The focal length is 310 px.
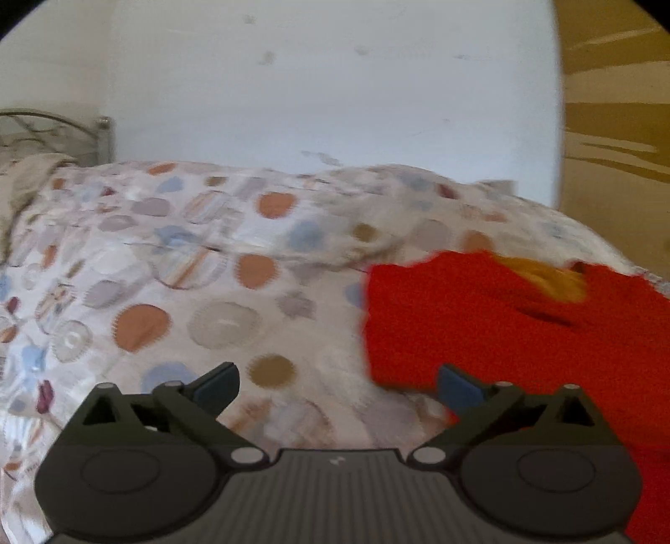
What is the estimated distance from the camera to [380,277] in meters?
0.305

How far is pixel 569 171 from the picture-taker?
3.417ft

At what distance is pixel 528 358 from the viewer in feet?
0.687

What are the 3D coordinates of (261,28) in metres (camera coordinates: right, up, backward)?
(-0.333, 1.130, -0.957)

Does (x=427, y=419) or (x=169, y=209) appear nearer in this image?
(x=427, y=419)

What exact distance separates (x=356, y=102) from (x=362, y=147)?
0.194 m

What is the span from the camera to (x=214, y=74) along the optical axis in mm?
1050

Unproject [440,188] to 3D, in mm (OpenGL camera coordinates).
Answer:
(176, 175, -502)

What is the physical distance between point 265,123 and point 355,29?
572mm

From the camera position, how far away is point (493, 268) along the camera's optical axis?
12.01 inches

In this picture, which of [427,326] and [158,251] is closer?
[427,326]

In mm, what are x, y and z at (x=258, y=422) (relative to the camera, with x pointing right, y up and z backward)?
(-51, -85, -183)

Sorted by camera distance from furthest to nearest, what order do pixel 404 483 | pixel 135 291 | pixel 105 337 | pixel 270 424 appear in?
pixel 135 291, pixel 105 337, pixel 270 424, pixel 404 483

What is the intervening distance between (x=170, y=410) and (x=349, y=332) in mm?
208

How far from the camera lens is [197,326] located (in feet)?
0.877

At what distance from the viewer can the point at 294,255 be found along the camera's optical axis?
37.2 cm

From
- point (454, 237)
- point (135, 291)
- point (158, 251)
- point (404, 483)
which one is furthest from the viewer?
point (454, 237)

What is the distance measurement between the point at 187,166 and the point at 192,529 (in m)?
0.616

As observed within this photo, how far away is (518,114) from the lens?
1.040 metres

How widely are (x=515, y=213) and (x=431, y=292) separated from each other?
352 millimetres

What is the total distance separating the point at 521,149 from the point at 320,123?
885 mm

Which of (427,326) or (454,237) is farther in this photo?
(454,237)

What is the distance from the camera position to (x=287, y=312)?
0.966ft
